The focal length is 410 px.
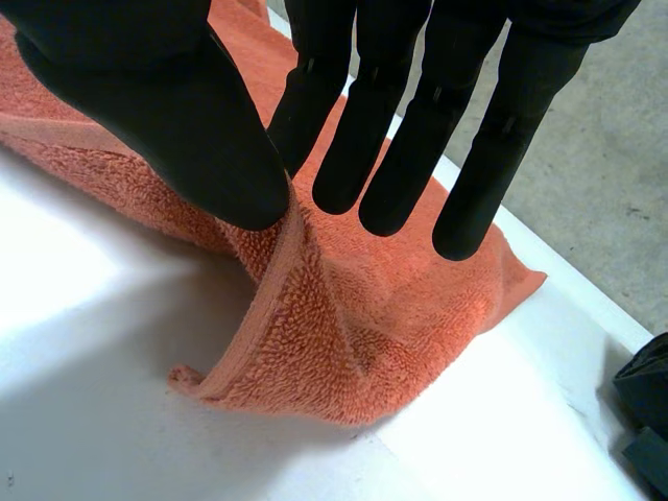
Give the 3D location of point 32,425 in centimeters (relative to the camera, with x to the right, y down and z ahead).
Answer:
(-7.9, 4.7, 10.8)

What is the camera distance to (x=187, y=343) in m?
0.15

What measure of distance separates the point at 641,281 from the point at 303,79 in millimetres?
631

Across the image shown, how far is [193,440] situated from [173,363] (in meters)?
0.03

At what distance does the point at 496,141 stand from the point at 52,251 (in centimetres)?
15.4

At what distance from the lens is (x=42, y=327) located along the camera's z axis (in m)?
0.13

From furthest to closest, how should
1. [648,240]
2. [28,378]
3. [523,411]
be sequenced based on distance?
1. [648,240]
2. [523,411]
3. [28,378]

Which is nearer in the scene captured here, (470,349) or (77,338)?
(77,338)

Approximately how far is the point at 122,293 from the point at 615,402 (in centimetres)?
35.9

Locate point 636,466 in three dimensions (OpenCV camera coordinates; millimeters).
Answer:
(184, 131, 245)

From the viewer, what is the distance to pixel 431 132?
12.9 centimetres

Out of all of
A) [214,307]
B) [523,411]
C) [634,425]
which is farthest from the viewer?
[634,425]

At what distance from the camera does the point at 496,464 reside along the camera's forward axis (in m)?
0.19

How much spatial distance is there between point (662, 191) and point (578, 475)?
1.553ft

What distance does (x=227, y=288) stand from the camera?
0.17 metres

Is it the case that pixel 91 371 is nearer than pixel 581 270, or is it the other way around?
pixel 91 371

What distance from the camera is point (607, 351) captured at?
39.9 cm

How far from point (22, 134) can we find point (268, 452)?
154 mm

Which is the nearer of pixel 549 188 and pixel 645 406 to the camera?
pixel 645 406

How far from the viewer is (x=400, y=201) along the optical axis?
13.2 centimetres

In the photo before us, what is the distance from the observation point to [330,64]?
13.2 centimetres

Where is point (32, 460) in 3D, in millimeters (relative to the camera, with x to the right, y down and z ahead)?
(-75, 54, 103)

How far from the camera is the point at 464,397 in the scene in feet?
0.72
